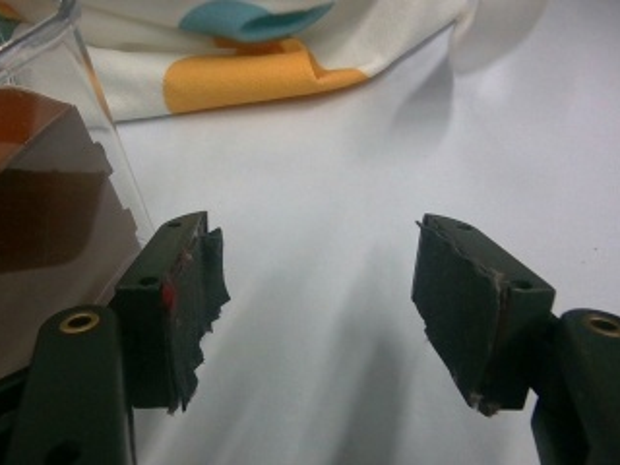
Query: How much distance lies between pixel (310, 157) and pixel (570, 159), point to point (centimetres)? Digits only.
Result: 9.9
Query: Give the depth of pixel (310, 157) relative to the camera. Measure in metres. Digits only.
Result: 0.158
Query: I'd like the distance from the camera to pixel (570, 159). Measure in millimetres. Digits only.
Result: 168
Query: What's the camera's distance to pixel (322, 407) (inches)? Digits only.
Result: 4.2
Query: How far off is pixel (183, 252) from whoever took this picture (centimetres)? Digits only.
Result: 7.3
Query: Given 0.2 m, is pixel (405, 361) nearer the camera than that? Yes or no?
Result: yes
